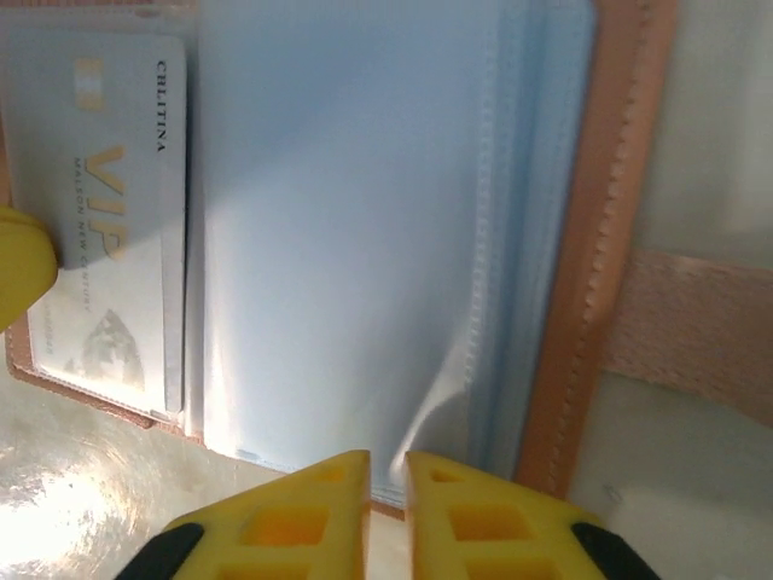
### Figure out the three-component gripper-frame offset to the pale credit card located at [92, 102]. Report lengths in inches. Return JSON. Use signs: + is left and down and forward.
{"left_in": 2.7, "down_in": -2.6, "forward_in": 1.9}

